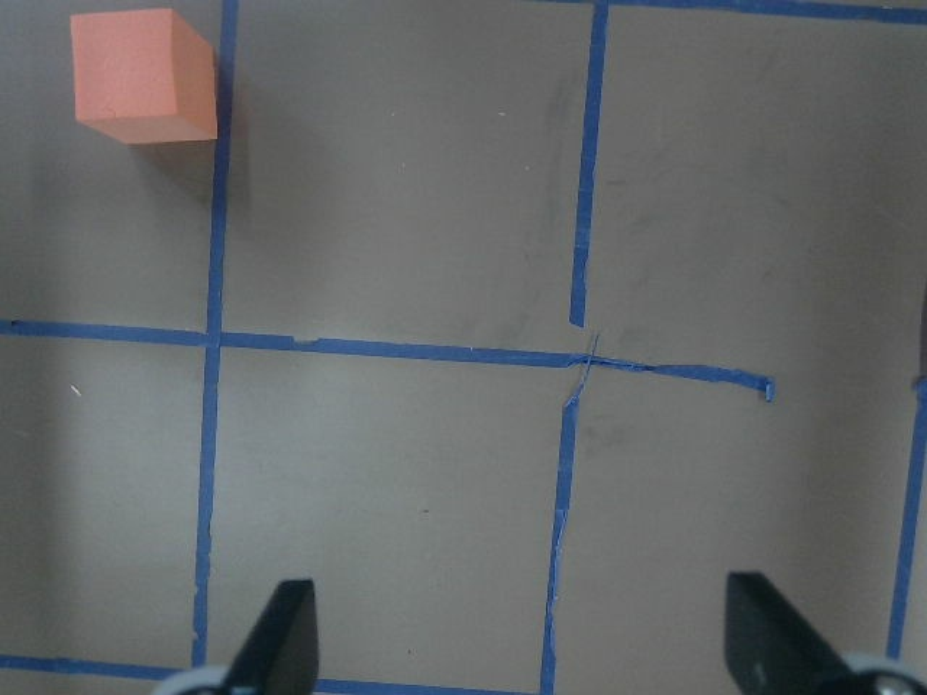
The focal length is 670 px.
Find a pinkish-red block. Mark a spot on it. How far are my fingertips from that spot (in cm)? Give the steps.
Where the fingertips would meet: pixel (516, 592), depth ≈ 16.0 cm
Pinkish-red block: pixel (142, 64), depth ≈ 38.3 cm
Ahead = object depth - fingertip depth = 38.3 - 16.0 = 22.3 cm
Right of the fingertips ≈ -19.7 cm
Down from the fingertips ≈ -22.1 cm
Distance = sqrt(ahead^2 + right^2 + down^2) = sqrt(22.3^2 + (-19.7)^2 + (-22.1)^2) = 37.1 cm
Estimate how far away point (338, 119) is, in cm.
44.2
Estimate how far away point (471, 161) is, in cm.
44.3
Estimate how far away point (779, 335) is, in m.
0.448
